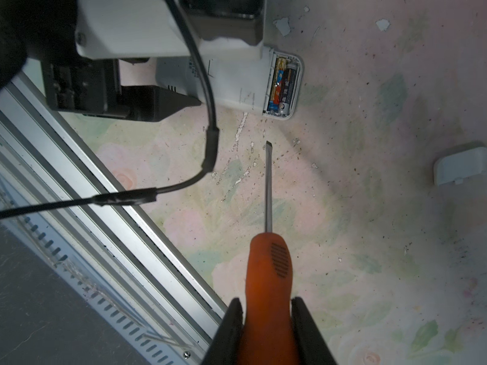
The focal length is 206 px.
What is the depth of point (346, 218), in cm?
23.9
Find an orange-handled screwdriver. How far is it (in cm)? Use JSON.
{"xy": [267, 271], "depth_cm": 8.8}
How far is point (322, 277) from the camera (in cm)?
25.6
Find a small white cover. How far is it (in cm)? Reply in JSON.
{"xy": [461, 166], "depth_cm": 22.4}
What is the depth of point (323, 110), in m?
0.212
